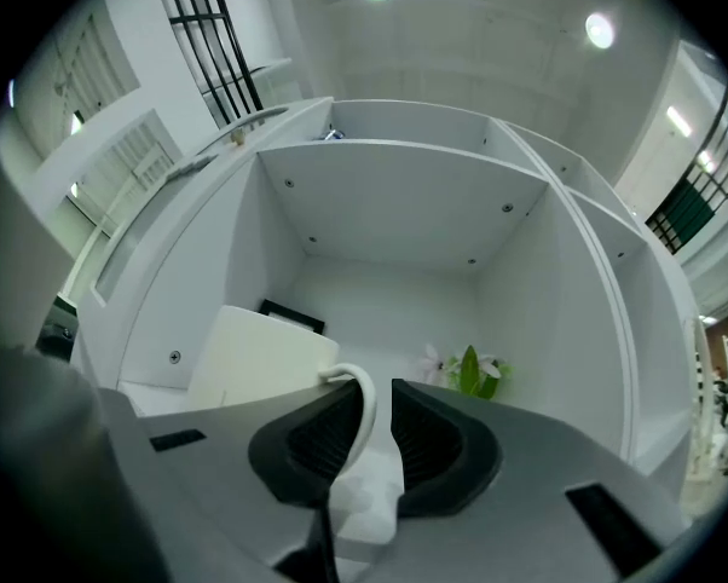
Q1. Do you have the cup in sight? (yes/no)
A1. Yes

Q2. please estimate depth for point (232, 172)
(Unit: metres) Leave out the unit.
A2. 0.175

Q3. From where this photo was taken, how far away is point (518, 276) in metres? Leave out the unit.
A3. 0.211

